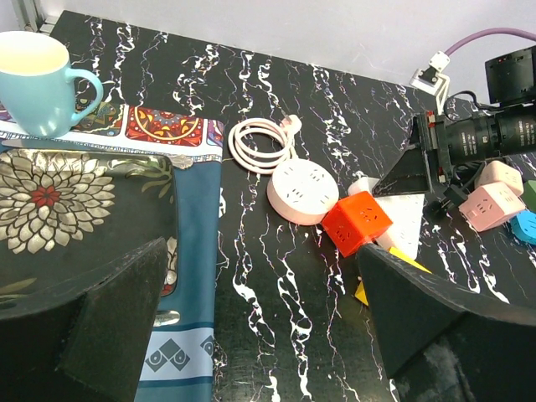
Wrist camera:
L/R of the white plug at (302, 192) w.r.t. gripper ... right
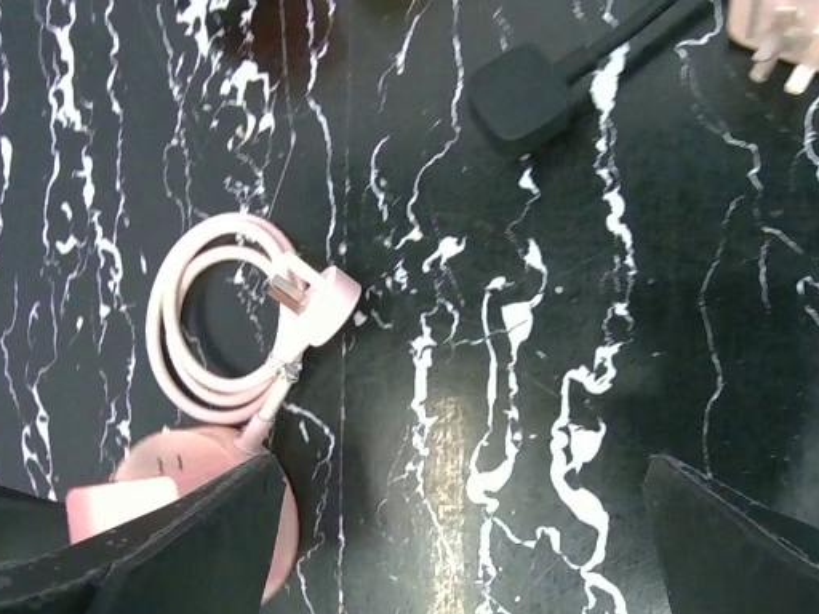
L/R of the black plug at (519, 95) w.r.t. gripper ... right
